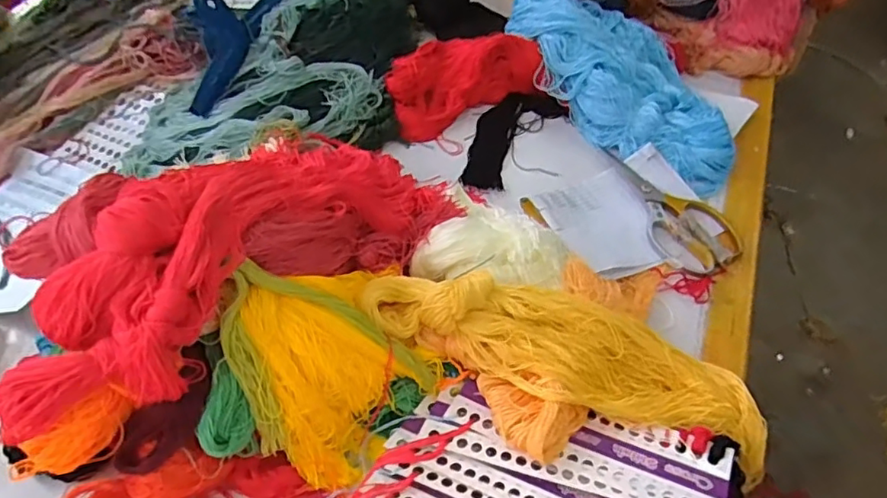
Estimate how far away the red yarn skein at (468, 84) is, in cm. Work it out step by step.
Endpoints: (394, 110), (538, 44)
True size: about 22.5 cm
Size in pixels = sqrt((538 - 394)^2 + (110 - 44)^2) = 158 px
Focal length: about 580 px
Distance = focal length * true size / size in pixels = 580 * 22.5 / 158 = 82.6 cm
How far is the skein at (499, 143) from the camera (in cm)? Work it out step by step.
Endpoints: (545, 94), (464, 185)
True size: about 16.4 cm
Size in pixels = sqrt((545 - 464)^2 + (185 - 94)^2) = 122 px
Distance = focal length * true size / size in pixels = 580 * 16.4 / 122 = 78.0 cm
